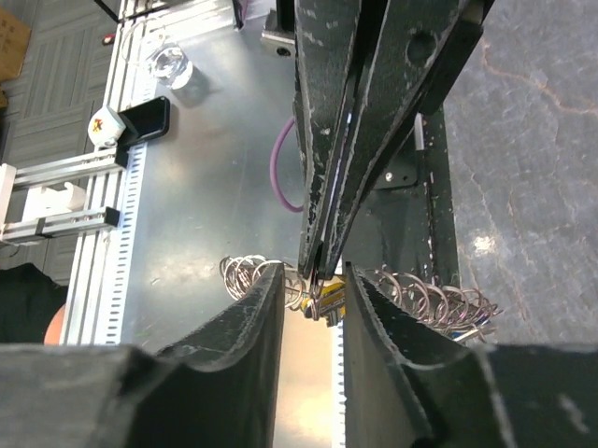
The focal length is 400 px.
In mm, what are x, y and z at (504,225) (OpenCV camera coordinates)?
(240, 2, 458)

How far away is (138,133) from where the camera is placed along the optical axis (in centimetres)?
72.1

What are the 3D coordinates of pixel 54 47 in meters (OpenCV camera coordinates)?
(-1.421, -1.033, 2.406)

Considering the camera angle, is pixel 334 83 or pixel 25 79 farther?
pixel 25 79

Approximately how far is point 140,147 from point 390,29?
0.694 m

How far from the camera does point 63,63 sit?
7.632 feet

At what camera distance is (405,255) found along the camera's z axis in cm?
49.0

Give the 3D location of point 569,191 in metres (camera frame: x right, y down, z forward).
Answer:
(0.309, -0.037, 0.441)

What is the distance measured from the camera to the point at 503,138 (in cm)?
48.7

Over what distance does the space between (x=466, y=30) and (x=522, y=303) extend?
390 millimetres

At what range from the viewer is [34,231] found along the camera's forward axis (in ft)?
2.383

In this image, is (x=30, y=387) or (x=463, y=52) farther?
(x=463, y=52)

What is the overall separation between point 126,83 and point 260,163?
1.210 ft

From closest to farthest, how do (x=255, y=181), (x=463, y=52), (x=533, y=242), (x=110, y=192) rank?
1. (x=463, y=52)
2. (x=533, y=242)
3. (x=255, y=181)
4. (x=110, y=192)

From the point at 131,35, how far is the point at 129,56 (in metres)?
0.054

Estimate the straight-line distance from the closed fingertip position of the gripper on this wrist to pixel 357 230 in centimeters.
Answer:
38.0

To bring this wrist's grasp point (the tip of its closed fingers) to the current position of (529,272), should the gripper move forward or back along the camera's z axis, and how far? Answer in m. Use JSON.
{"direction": "forward", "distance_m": 0.285}

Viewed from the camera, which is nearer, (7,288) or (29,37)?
(7,288)

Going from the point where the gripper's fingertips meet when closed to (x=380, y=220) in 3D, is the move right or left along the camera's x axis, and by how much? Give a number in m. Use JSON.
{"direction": "right", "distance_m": 0.100}

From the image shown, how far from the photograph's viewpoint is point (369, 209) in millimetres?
524

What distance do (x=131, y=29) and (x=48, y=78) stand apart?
6.220 ft

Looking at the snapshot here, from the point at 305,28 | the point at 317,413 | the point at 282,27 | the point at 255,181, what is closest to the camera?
the point at 305,28

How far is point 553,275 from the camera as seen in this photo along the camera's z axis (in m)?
0.424

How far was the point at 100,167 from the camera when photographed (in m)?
0.718

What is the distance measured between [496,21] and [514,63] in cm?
7.3

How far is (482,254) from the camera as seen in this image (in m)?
0.459

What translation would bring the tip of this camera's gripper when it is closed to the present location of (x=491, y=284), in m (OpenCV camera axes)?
(0.214, 0.051, 0.297)
